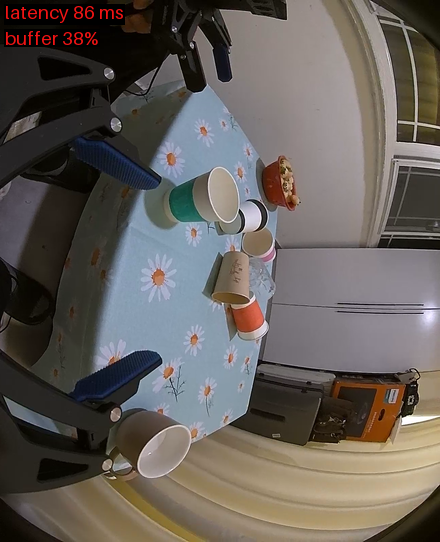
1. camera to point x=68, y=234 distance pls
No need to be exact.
50 cm
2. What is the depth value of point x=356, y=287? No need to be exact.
138 cm
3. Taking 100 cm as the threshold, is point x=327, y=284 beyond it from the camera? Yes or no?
yes
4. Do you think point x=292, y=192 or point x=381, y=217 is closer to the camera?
point x=292, y=192
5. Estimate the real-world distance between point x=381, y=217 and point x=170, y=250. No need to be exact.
141 cm
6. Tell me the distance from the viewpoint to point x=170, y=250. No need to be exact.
30 cm
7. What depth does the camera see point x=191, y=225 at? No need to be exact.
34 cm
